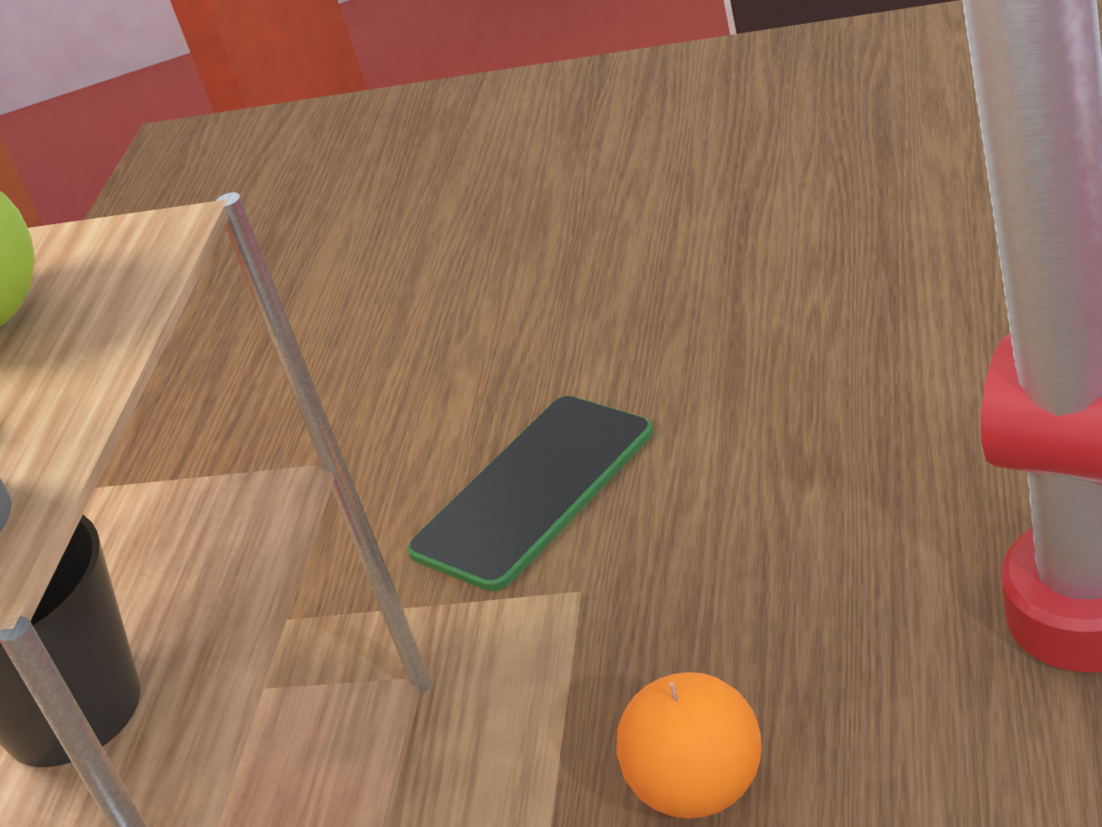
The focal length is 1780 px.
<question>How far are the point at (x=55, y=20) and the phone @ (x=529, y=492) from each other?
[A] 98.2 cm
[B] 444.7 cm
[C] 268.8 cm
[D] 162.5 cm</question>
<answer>C</answer>
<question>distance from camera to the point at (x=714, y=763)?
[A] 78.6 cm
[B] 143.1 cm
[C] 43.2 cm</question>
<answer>A</answer>
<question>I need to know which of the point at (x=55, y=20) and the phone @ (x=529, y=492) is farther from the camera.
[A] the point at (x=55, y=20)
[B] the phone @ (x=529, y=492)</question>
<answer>A</answer>
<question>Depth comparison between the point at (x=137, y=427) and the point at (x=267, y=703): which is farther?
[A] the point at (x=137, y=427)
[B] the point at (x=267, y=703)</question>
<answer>A</answer>
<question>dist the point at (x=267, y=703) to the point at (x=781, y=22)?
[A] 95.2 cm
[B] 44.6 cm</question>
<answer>A</answer>
